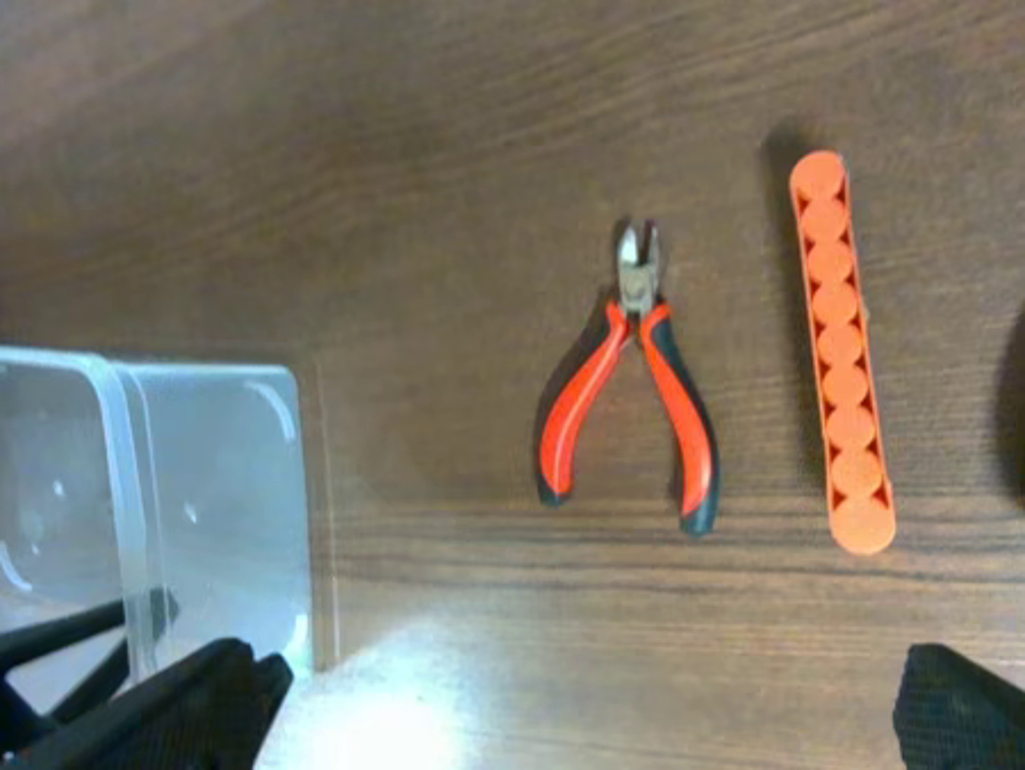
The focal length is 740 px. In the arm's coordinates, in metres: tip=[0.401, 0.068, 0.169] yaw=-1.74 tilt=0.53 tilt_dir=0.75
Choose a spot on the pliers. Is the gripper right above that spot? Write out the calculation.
Pliers: at (636, 310)
Going straight down, the gripper lands at: (794, 454)
Offset right in the image ≈ -0.055 m
Offset up in the image ≈ 0.049 m
Image right, in the arm's axes = (cos(yaw), sin(yaw)) = (cos(-1.74), sin(-1.74)) = (-0.168, -0.986)
Image up, in the arm's axes = (-sin(yaw), cos(yaw)) = (0.986, -0.168)
Move = offset right × image right + offset up × image up = -0.055 × (-0.168, -0.986) + 0.049 × (0.986, -0.168) = (0.058, 0.046) m
Goal = tip + move = (0.401, 0.068) + (0.058, 0.046) = (0.459, 0.114) m
Length of the move = √(0.058² + 0.046²) = 0.074 m
Lined up (within 0.02 m)? 0.074 ≥ 0.02, so no
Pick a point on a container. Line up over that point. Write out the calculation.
Container: at (80, 479)
Going straight down, the gripper lands at: (794, 454)
Offset right in the image ≈ -0.394 m
Offset up in the image ≈ -0.045 m
Image right, in the arm's axes = (cos(yaw), sin(yaw)) = (cos(-1.74), sin(-1.74)) = (-0.168, -0.986)
Image up, in the arm's axes = (-sin(yaw), cos(yaw)) = (0.986, -0.168)
Move = offset right × image right + offset up × image up = -0.394 × (-0.168, -0.986) + (-0.045) × (0.986, -0.168) = (0.022, 0.396) m
Goal = tip + move = (0.401, 0.068) + (0.022, 0.396) = (0.423, 0.464) m
Length of the move = √(0.022² + 0.396²) = 0.397 m
Lined up before the move (within 0.02 m)? 0.397 ≥ 0.02, so no
